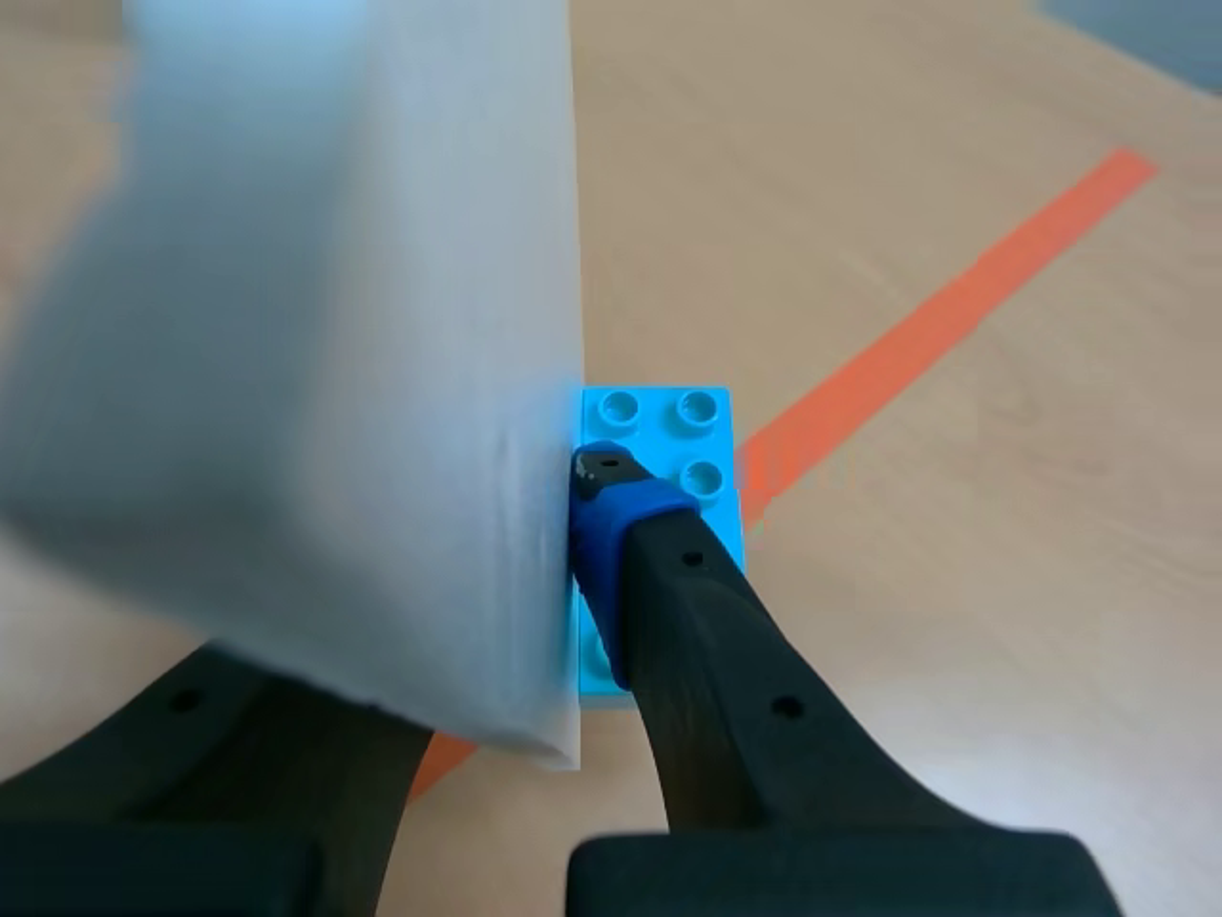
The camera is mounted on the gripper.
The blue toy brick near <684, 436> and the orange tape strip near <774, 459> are 87 mm apart.
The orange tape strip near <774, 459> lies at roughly 238 mm from the camera.
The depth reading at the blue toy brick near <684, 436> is 159 mm.
